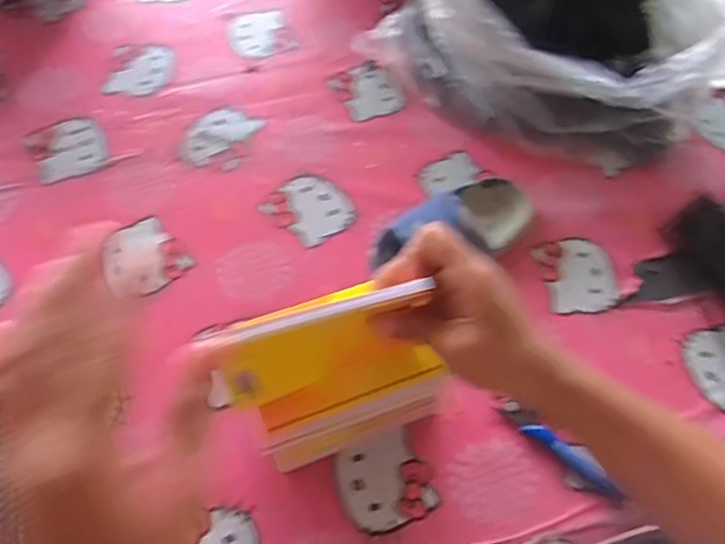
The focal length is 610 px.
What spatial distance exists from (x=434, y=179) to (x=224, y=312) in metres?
0.250

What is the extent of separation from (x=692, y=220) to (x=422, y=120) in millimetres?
293

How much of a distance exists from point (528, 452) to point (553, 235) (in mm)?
215

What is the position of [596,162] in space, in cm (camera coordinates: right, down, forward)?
(24.7, -11.5, 62.4)

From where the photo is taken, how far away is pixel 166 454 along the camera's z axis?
235mm

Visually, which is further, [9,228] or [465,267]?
[9,228]

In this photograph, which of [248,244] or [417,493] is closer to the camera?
[417,493]

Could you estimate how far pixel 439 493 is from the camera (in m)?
0.486

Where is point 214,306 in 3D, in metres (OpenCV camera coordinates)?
(-0.128, 0.029, 0.532)

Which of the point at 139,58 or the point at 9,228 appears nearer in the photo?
the point at 9,228

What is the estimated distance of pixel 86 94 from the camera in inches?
26.16

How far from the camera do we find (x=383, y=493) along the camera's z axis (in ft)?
1.573

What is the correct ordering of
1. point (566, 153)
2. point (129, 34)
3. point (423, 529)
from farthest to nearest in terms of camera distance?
point (129, 34) → point (566, 153) → point (423, 529)

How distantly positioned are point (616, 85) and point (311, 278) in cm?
35.3

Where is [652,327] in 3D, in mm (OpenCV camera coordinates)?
(268, 51, 554)

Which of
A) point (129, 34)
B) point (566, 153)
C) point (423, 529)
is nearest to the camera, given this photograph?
point (423, 529)

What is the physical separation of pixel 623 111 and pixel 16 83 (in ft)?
2.152

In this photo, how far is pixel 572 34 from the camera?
0.576 metres

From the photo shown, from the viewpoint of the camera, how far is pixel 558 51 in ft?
1.885

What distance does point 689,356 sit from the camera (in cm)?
54.0

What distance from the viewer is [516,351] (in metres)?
0.351

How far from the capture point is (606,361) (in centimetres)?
54.3

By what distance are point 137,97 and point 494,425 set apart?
19.95 inches
